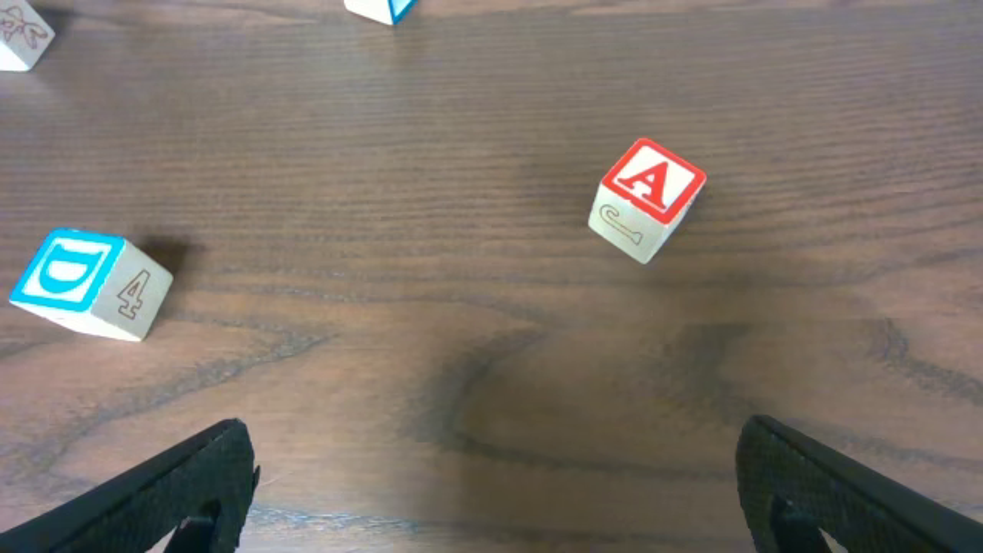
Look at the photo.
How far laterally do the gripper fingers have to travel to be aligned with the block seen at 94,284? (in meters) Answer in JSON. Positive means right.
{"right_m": -0.134}
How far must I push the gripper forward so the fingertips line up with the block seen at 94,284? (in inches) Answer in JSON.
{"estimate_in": 3.1}
